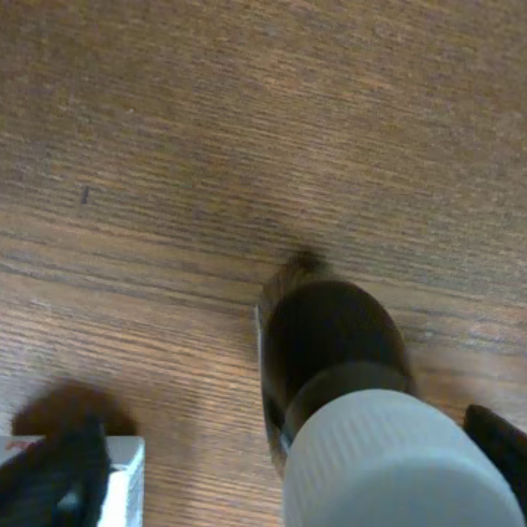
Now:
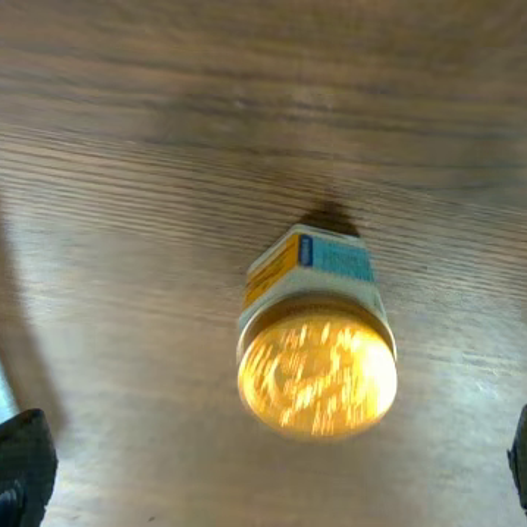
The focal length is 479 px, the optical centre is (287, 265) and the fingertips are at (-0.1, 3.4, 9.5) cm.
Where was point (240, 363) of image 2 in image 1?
out of view
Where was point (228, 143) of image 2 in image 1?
[417, 365]
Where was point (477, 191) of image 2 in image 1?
out of view
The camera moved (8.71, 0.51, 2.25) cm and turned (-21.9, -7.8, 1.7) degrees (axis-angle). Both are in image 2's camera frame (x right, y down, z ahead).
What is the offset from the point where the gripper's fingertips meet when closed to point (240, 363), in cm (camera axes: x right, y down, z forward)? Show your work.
In image 1: out of view, so can't triangulate
Estimated depth ≈ 11.8 cm
Right of the camera = (x − centre x) × depth / focal length = (240 − 287) × 11.8 / 479 = -1.2 cm
Down from the camera = (y − centre y) × depth / focal length = (363 − 265) × 11.8 / 479 = 2.4 cm
From the fingertips = (right, down, depth) − fingertips = (-1.2, 2.4, 11.8) − (-0.1, 3.4, 9.5) = (-1.1, -1.0, 2.3) cm
Is that point where the fingertips would close? no
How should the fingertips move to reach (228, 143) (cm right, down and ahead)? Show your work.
In image 1: (417, 365)
Lens distortion: small
Corrected for the turn = (417, 365) rotated by (21.9, 7.8, -1.7) degrees = (490, 175)
Parallax in x = 490 − 228 = 262 px
Pixels from centre = 490 − 287 = 203 px
Depth = (focal length × move right − pixels from centre × move ahead) / parallax = (479 × 8.71 − 203 × 2.25) / 262 = (4172.09 − 456.75) / 262 = 3715.34 / 262 = 14.2 cm
Right of the camera = (x − centre x) × depth / focal length = (228 − 287) × 14.2 / 479 = -1.7 cm
Down from the camera = (y − centre y) × depth / focal length = (143 − 265) × 14.2 / 479 = -3.6 cm
From the fingertips = (right, down, depth) − fingertips = (-1.7, -3.6, 14.2) − (-0.1, 3.4, 9.5) = (-1.6, -7.0, 4.7) cm
Is that point where the fingertips would close? no
